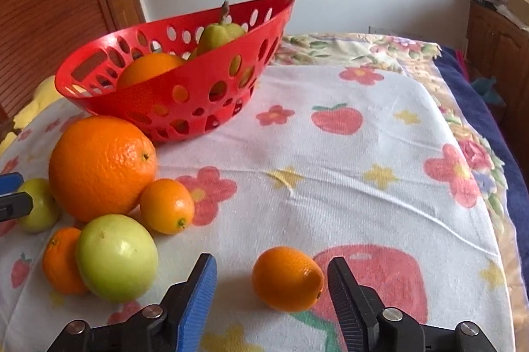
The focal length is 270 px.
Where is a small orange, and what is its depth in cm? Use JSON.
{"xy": [288, 279], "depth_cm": 12.1}
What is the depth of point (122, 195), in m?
0.157
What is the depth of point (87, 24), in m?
0.815
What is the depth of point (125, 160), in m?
0.154
